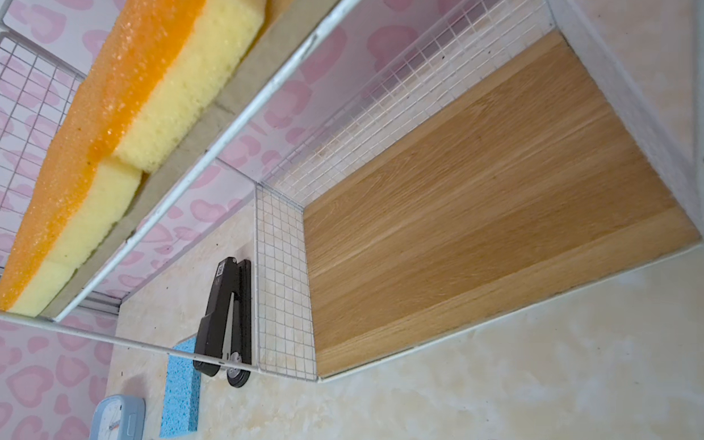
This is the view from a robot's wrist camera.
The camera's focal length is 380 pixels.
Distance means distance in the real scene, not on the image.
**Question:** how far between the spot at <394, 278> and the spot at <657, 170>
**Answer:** 18.8 cm or so.

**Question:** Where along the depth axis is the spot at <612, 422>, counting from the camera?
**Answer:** The spot at <612, 422> sits about 23.0 cm away.

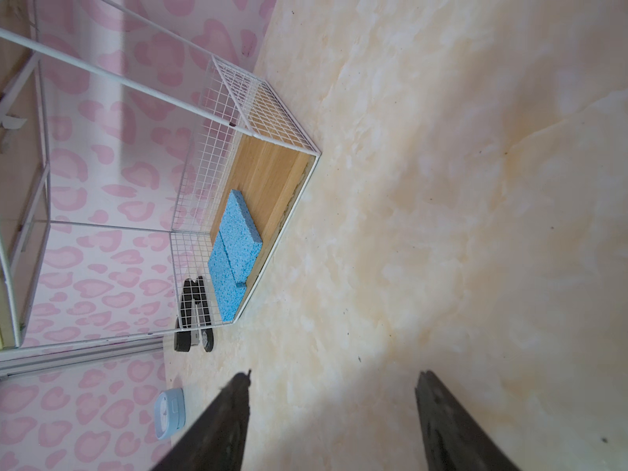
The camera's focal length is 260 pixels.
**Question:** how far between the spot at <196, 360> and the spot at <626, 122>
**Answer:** 72.1 cm or so.

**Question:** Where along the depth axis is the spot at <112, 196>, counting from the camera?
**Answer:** The spot at <112, 196> sits about 56.1 cm away.

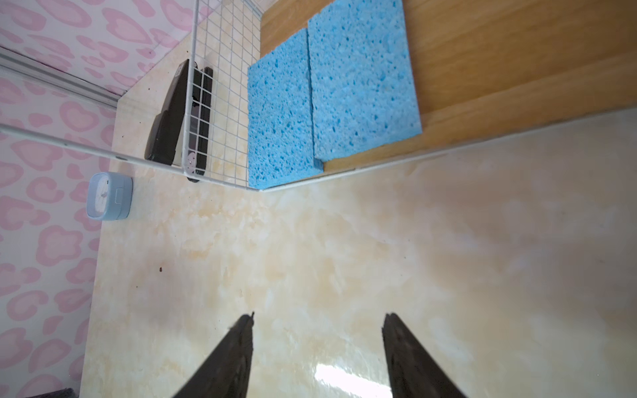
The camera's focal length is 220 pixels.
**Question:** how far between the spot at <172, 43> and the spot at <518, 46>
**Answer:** 57.3 cm or so.

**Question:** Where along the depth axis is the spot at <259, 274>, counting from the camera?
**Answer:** The spot at <259, 274> sits about 23.0 cm away.

